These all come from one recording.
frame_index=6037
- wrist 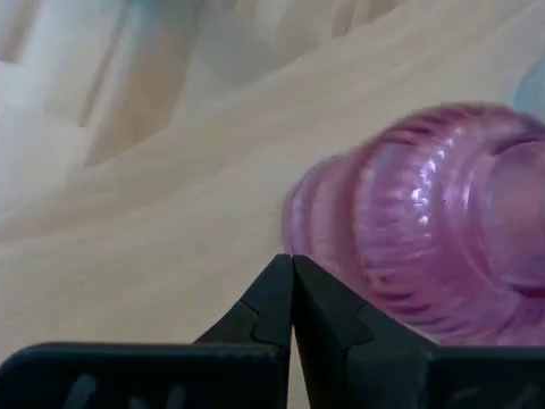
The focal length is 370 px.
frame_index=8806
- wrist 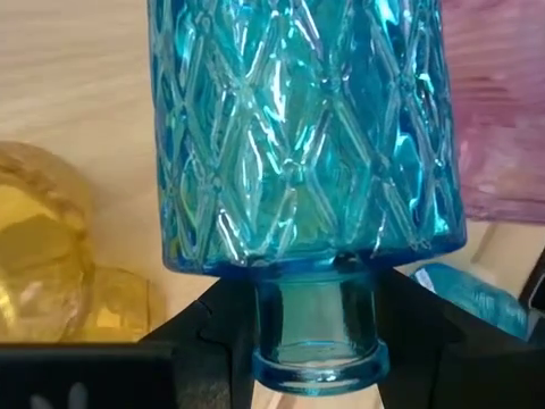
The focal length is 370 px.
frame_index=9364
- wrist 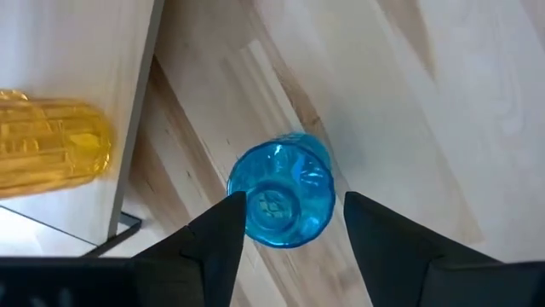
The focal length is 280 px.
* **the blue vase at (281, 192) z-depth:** 13.7 centimeters
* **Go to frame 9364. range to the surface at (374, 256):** 8.2 centimeters
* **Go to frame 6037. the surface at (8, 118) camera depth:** 19.9 centimeters
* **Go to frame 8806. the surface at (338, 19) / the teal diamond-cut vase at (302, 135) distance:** 2.3 centimeters
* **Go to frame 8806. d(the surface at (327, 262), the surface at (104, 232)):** 13.9 centimeters
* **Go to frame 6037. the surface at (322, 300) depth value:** 7.5 centimeters
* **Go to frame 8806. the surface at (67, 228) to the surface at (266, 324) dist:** 12.7 centimeters
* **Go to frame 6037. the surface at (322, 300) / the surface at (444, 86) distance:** 16.4 centimeters
